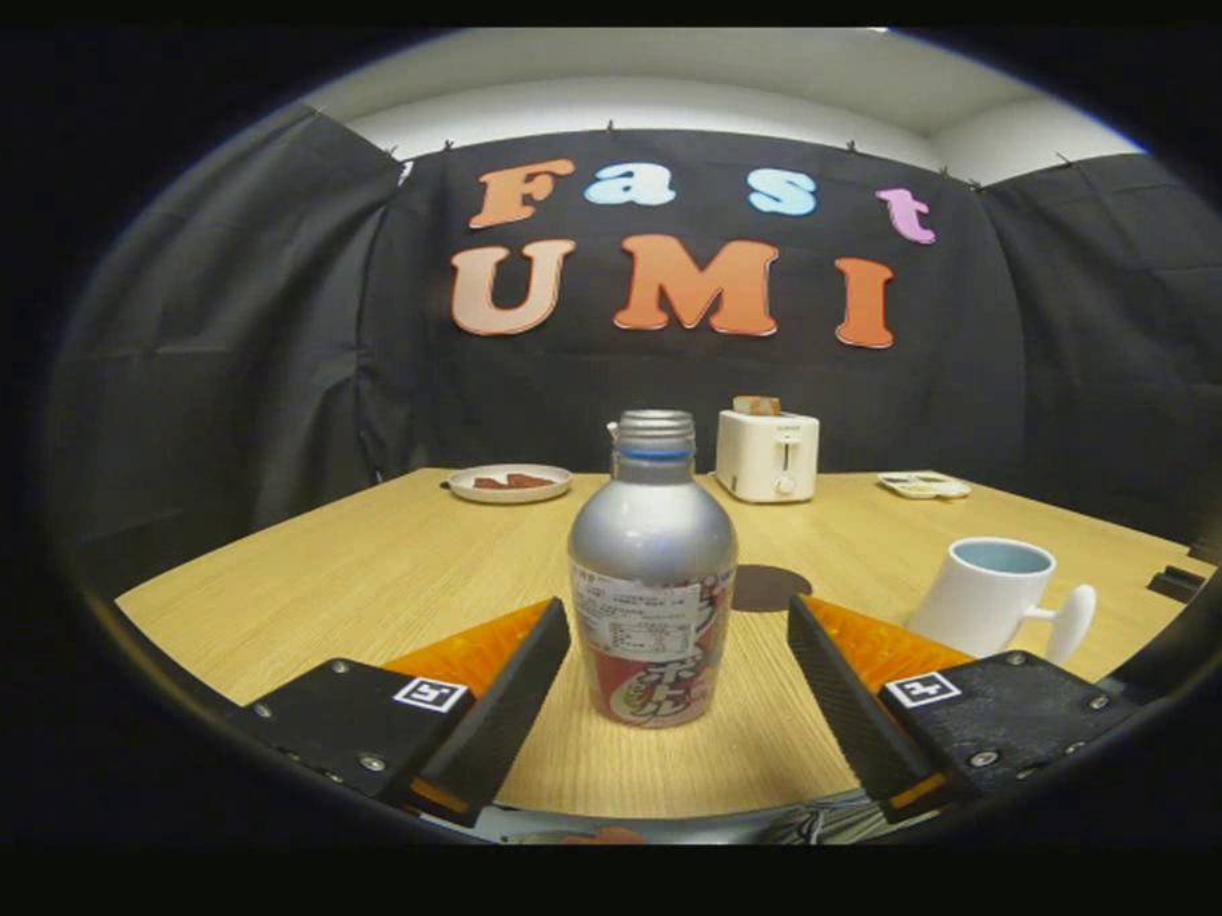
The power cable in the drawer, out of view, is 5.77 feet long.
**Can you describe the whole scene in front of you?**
My open gripper is around a silver and red bottle on a light wooden table, with a white mug to the right and a dark round coaster behind the bottle. Farther back are a plate with reddish-brown pieces on it, a cream toaster with bread in it and a small divided dish. Black fabric hangs behind the table, with colourful letters on it spelling 'Fast UMI'.

**What depth does the camera see the bottle at (652, 573) at? No need to be exact. Say it as you would aloud.**
Fifteen centimetres

**Estimate the distance from the camera to the dark coaster at (771, 586). No need to be exact. Say it as you would aloud.**
Thirty-four centimetres

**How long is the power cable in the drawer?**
The power cable in the drawer is 5.77 feet long.

**Estimate how far the cup at (991, 597) lies from the toaster at (767, 454) in the physical scene. No need to be exact. Say it as you would aloud.**
Forty-five centimetres

**Set the gripper width for the bottle at (652, 573): how wide is it? No need to be exact. Say it as you would aloud.**
Six centimetres

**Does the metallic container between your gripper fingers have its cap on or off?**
Cap off

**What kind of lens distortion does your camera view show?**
Fisheye, with dark rounded edges

